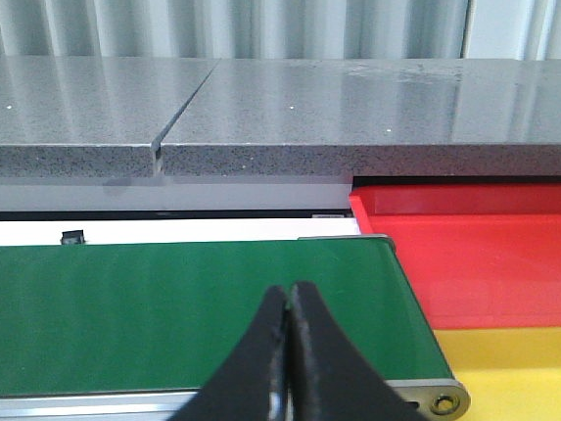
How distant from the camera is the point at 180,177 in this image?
0.55 metres

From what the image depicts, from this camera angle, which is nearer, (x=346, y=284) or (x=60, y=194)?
(x=346, y=284)

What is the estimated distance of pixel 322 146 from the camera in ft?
1.71

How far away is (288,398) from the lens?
9.2cm

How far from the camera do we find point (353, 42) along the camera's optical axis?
107.0cm

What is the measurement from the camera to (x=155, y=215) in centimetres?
57.5

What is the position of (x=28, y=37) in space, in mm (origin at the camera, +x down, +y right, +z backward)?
(-388, -564, -1085)

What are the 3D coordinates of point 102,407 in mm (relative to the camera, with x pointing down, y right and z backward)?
(100, -91, -254)

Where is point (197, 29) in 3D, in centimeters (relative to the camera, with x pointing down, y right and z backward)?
(-41.1, -18.9, -108.9)

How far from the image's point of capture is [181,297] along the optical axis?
324 millimetres

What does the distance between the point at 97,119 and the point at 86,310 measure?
35.8 centimetres

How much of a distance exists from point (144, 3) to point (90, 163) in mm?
663

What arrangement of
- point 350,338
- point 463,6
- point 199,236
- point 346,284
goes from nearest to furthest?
point 350,338
point 346,284
point 199,236
point 463,6

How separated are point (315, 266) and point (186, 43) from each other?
878 millimetres

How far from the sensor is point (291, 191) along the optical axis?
56.1 centimetres

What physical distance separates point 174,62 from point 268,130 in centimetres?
53.8

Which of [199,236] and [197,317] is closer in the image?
[197,317]

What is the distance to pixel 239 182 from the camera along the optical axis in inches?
21.77

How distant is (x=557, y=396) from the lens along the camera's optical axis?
13.09 inches

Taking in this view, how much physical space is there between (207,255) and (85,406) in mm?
141

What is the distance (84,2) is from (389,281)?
40.06 inches

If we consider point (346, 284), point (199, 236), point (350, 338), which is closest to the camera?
point (350, 338)

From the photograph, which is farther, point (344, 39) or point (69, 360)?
point (344, 39)
